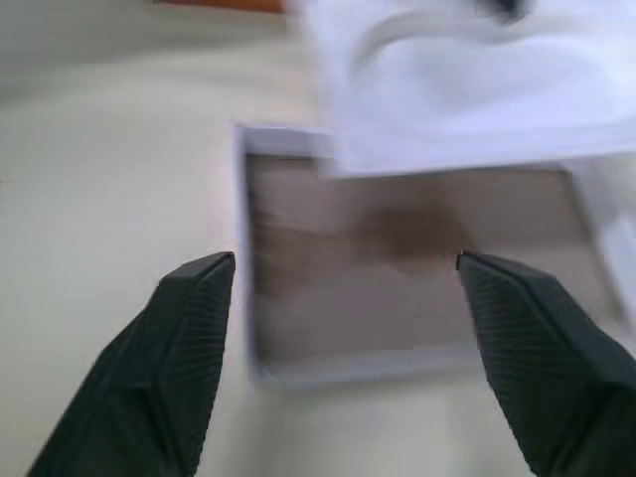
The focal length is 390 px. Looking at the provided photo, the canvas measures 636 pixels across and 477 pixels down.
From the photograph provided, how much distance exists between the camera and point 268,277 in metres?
0.150

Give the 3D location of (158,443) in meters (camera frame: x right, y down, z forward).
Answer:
(-0.024, 0.032, 0.061)

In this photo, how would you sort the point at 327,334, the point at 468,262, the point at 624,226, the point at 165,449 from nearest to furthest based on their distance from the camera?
the point at 165,449 < the point at 468,262 < the point at 327,334 < the point at 624,226

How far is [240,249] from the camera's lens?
152 millimetres

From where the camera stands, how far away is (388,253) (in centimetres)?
16.4

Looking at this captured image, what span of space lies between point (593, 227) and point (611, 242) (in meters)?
0.012

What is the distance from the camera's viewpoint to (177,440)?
0.062 m

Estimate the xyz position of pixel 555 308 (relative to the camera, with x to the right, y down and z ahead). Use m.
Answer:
(0.041, 0.012, 0.067)

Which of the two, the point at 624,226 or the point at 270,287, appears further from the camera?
the point at 624,226

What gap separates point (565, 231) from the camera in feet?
0.646

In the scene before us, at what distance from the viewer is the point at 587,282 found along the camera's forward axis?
0.615ft

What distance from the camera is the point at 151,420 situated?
0.059m

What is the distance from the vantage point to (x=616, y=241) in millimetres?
202

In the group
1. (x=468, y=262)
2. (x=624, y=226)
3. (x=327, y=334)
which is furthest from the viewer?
(x=624, y=226)

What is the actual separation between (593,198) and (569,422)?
0.193 metres

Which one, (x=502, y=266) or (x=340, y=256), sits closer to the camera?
(x=502, y=266)

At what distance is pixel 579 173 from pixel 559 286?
18.3 centimetres

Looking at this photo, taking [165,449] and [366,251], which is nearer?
[165,449]

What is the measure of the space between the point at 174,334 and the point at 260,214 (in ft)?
0.331

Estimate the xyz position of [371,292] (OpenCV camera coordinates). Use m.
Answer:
(0.023, 0.022, 0.155)

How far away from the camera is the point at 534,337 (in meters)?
0.068
